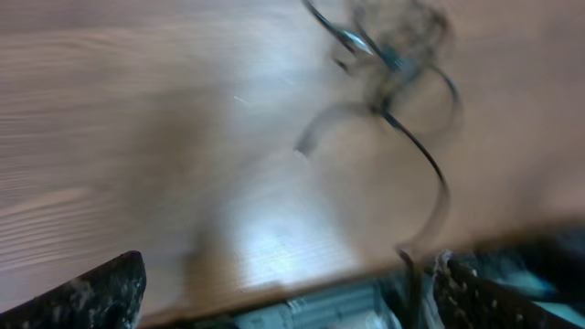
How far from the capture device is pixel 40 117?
313 mm

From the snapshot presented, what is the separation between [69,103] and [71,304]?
0.330 metres

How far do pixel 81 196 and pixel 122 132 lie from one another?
9.1 centimetres

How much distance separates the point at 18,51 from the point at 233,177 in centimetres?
25.1

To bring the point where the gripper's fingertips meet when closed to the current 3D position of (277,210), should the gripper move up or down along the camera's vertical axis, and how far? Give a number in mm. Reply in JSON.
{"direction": "down", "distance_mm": 26}

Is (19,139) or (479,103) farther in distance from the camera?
(479,103)

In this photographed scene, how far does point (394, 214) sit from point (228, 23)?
1.091ft

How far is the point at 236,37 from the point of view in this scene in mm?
334

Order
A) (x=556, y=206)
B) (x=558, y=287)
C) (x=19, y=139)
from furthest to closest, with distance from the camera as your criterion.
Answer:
(x=556, y=206), (x=558, y=287), (x=19, y=139)

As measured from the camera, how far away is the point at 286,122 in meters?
0.367

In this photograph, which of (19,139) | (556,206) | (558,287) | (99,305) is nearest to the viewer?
(99,305)

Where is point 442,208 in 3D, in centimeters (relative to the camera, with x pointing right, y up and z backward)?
(22.5, -6.6, -44.5)

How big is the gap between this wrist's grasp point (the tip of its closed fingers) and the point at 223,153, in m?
0.282

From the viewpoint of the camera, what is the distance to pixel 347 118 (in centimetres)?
38.2

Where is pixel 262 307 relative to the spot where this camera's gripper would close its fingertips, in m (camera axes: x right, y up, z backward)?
(-0.040, -0.157, -0.301)

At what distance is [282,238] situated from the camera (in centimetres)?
40.2

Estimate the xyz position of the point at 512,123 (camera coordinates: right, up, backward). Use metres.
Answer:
(0.323, 0.061, -0.434)

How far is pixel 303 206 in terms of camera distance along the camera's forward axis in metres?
0.398

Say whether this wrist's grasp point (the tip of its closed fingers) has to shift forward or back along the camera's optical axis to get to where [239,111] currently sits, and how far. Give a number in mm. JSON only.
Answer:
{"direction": "forward", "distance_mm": 257}

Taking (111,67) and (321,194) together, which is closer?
(111,67)

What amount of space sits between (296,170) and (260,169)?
0.047 metres

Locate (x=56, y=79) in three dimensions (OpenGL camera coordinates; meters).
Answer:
(-0.249, 0.090, -0.308)

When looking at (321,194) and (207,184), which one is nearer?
(207,184)

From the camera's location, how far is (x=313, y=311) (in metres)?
0.427

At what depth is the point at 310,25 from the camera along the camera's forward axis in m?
0.346

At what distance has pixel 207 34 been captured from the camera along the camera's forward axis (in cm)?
32.7

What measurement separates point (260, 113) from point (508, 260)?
17.28 inches
